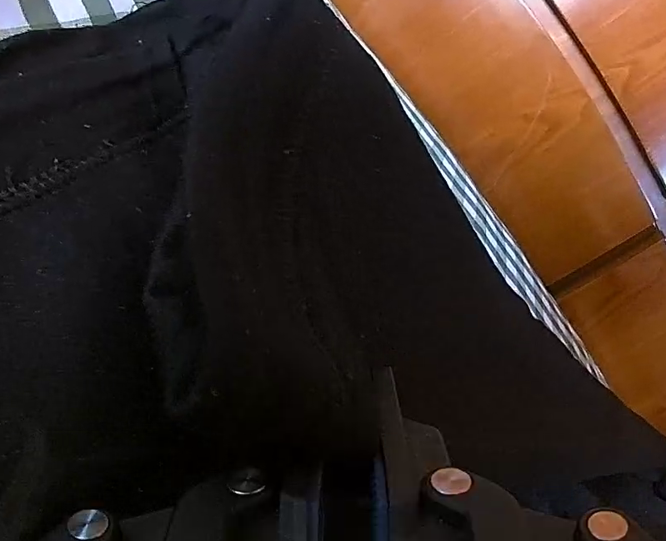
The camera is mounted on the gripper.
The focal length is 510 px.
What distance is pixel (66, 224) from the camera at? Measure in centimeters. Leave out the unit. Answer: 10.1
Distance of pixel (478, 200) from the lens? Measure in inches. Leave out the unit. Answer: 16.1
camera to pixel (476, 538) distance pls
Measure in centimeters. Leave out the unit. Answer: 6.4
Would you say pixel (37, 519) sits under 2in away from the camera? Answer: no
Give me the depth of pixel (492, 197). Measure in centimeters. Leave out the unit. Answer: 48.1
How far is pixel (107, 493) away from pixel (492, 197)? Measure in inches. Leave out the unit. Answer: 18.0
